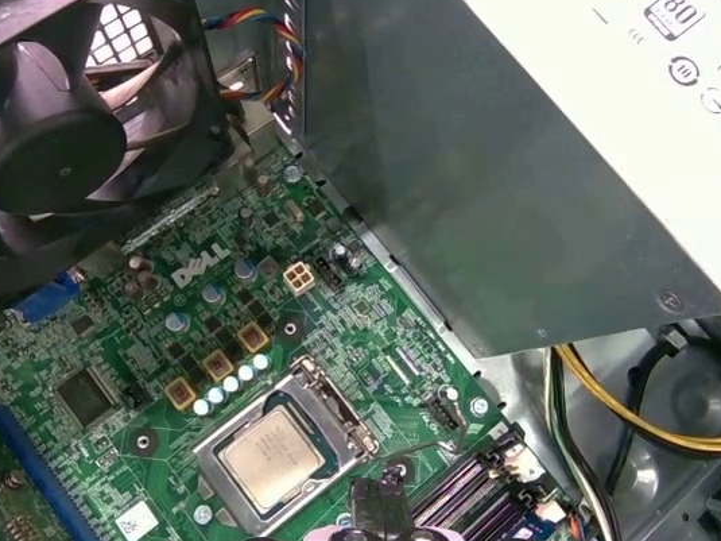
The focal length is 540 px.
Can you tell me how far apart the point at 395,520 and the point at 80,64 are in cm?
12.8

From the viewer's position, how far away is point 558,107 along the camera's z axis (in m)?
0.105

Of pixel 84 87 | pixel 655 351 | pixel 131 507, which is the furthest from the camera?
pixel 655 351

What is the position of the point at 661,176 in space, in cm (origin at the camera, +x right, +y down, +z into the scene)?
(5.7, -1.8, 10.3)

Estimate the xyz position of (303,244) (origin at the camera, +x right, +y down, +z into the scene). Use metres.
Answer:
(-0.025, -0.011, 0.239)

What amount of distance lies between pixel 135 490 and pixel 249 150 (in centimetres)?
14.3

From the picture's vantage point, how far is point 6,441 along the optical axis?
0.635 feet

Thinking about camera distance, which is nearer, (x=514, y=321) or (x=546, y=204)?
(x=546, y=204)

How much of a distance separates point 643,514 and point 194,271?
22.6 centimetres

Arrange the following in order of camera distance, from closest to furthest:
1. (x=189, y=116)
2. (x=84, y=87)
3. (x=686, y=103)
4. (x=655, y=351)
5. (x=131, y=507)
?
(x=686, y=103)
(x=84, y=87)
(x=189, y=116)
(x=131, y=507)
(x=655, y=351)

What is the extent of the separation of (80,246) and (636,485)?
251 millimetres

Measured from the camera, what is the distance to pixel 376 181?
208mm

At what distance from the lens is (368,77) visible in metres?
0.161

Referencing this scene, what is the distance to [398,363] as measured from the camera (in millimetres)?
230

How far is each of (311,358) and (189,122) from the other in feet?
0.351

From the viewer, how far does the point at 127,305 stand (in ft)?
0.733

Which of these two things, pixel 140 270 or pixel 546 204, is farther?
pixel 140 270

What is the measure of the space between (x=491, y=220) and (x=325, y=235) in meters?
0.103

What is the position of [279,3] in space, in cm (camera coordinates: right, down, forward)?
(-2.6, -8.6, 17.4)

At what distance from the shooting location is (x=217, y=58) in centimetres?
20.3

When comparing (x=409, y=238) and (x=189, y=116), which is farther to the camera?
(x=409, y=238)

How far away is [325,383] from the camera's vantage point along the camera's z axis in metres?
0.222

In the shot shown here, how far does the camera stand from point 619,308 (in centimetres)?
12.8
